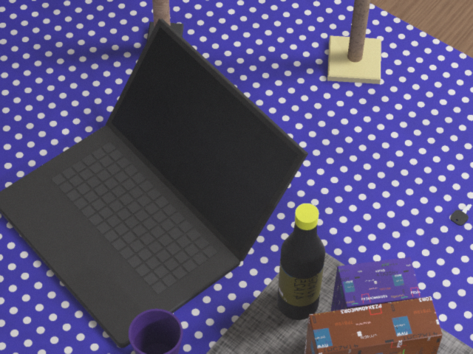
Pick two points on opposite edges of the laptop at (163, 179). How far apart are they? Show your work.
Physical size ~ 37.7 cm
Edges: (65, 286), (243, 94)
Size in pixels = sqrt((243 - 65)**2 + (286 - 94)**2) = 262 px
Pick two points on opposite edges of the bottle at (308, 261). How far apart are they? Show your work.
Physical size ~ 5.9 cm
Edges: (280, 259), (324, 263)
Size in pixels = sqrt((324 - 280)**2 + (263 - 259)**2) = 44 px
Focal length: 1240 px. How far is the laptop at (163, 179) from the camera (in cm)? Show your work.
Depth = focal length * physical size / size in pixels = 1240 * 37.7 / 262 = 178.4 cm
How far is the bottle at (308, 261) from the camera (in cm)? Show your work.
Depth = focal length * physical size / size in pixels = 1240 * 5.9 / 44 = 166.3 cm
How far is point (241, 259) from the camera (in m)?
1.80
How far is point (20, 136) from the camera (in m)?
1.95
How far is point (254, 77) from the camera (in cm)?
202.1
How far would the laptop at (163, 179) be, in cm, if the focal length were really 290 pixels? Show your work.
Depth = focal length * physical size / size in pixels = 290 * 37.7 / 262 = 41.7 cm
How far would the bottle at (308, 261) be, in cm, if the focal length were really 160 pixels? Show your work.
Depth = focal length * physical size / size in pixels = 160 * 5.9 / 44 = 21.5 cm
